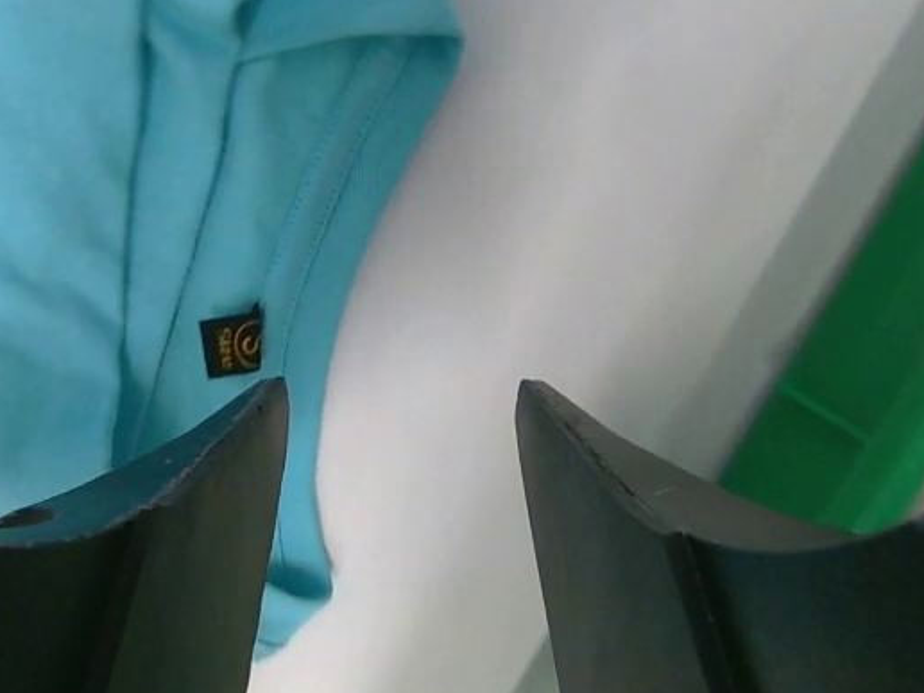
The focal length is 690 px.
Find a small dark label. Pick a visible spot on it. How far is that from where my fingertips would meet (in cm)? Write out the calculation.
Where the fingertips would meet: pixel (409, 385), depth ≈ 14.9 cm
Small dark label: pixel (230, 341), depth ≈ 18.9 cm
Ahead = object depth − fingertip depth = 18.9 − 14.9 = 4.0 cm
Right of the fingertips ≈ -5.0 cm
Down from the fingertips ≈ -0.7 cm
Total distance = √(ahead² + right² + down²) = √(4.0² + (-5.0)² + (-0.7)²) = 6.4 cm
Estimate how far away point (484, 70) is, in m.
0.187
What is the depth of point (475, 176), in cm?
19.6
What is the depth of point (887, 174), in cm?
21.4
